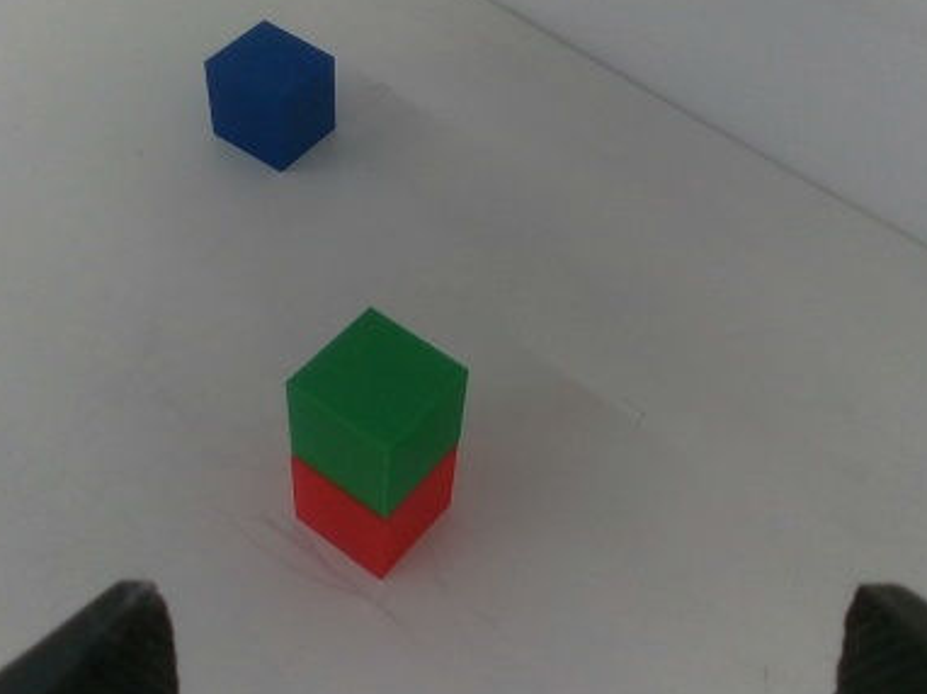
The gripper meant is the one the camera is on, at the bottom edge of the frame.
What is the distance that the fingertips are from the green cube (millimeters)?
About 286 mm straight-line.
